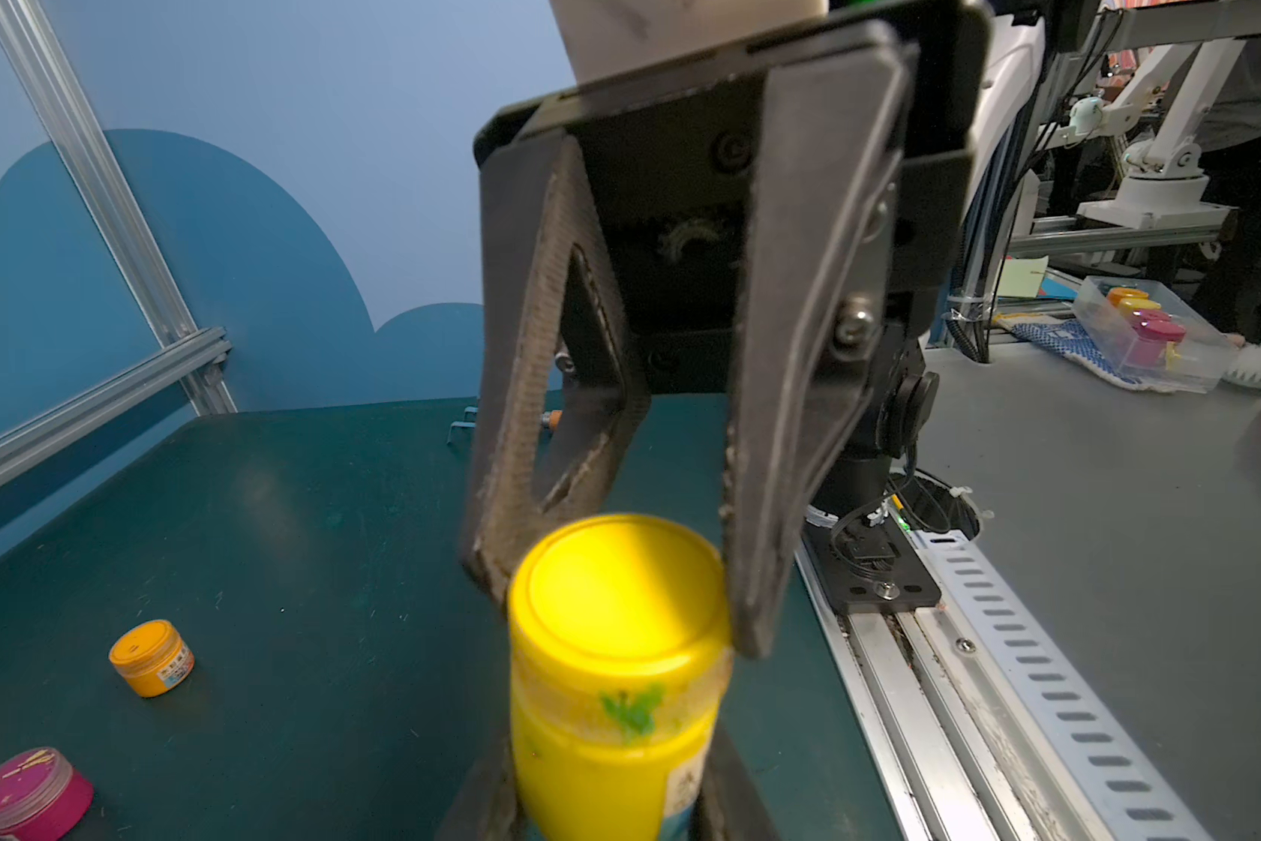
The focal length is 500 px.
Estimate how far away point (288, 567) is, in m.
0.402
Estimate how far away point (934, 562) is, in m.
0.364
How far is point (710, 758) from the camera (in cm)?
8.1
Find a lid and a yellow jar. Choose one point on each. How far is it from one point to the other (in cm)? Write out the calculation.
Lid: at (618, 587), depth ≈ 7.0 cm
Yellow jar: at (604, 743), depth ≈ 6.2 cm
Gap in the image plane ≈ 1.6 cm
Depth gap = 7.0 − 6.2 = 0.8 cm
Distance = √(gap in the image plane² + depth gap²) = √(1.6² + 0.8²) = 1.8 cm
